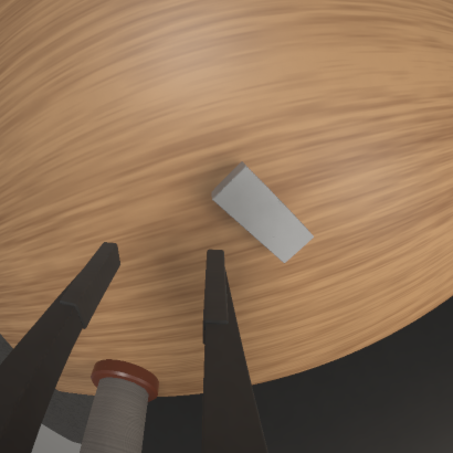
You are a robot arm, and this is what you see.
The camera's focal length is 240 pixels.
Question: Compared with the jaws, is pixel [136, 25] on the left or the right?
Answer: left

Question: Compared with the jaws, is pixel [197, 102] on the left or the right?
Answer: right

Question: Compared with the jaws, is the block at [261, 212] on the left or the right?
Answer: right

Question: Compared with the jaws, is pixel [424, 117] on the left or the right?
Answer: right

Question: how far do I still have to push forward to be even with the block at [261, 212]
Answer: approx. 6.2 cm

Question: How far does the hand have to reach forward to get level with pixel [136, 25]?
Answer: approx. 7.6 cm

